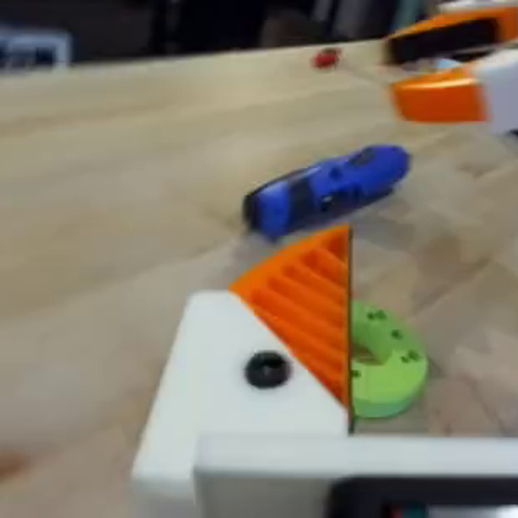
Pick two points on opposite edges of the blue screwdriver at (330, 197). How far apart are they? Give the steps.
True size ≈ 5.1 cm
Edges: (318, 163), (338, 217)
Apparent size = √((338 - 318)² + (217 - 163)²) = 58 px
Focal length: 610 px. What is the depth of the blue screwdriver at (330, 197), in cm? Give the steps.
Distance from the camera = focal length × true size / apparent size = 610 × 5.1 / 58 = 53.6 cm
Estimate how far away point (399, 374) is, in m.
0.38
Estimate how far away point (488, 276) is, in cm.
54.0
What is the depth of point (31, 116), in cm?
53.9
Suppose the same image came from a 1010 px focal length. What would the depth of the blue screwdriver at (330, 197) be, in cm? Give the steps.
Distance from the camera = focal length × true size / apparent size = 1010 × 5.1 / 58 = 88.8 cm
